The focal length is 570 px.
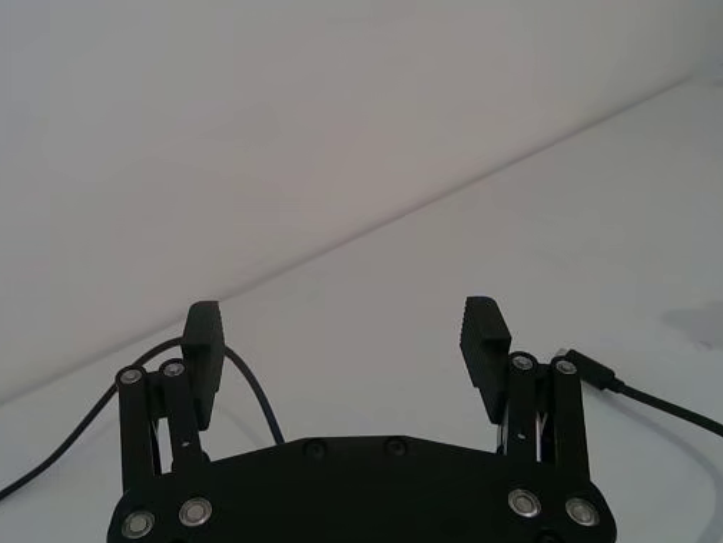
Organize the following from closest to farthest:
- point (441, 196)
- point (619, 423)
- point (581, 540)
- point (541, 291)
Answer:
1. point (581, 540)
2. point (619, 423)
3. point (541, 291)
4. point (441, 196)

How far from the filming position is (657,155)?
59.6 centimetres

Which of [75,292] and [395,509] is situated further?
[75,292]

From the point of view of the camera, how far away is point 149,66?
0.371 m

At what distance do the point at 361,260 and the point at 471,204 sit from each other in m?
0.134

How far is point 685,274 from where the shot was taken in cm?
41.6

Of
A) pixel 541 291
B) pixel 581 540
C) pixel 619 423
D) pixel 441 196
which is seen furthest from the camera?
pixel 441 196

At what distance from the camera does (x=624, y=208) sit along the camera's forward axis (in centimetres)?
50.7

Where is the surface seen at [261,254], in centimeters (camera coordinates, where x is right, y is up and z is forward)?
(-8.5, 1.5, 47.5)

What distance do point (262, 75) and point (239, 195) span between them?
0.094 metres

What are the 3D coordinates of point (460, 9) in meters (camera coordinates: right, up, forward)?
(0.089, 0.236, 0.509)

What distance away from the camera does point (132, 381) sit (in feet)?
0.456

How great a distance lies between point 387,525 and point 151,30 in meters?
0.365

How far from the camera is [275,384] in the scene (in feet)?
1.235

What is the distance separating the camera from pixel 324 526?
97 millimetres

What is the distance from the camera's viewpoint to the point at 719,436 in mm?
288

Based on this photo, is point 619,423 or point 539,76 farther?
point 539,76

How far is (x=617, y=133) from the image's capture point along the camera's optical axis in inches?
25.97

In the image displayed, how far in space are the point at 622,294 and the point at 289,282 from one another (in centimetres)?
25.3

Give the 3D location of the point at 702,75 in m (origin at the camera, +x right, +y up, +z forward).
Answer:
(0.486, 0.281, 0.829)

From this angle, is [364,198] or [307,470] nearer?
[307,470]

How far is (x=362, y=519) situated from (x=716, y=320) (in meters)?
0.352

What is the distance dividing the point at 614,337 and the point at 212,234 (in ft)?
0.971
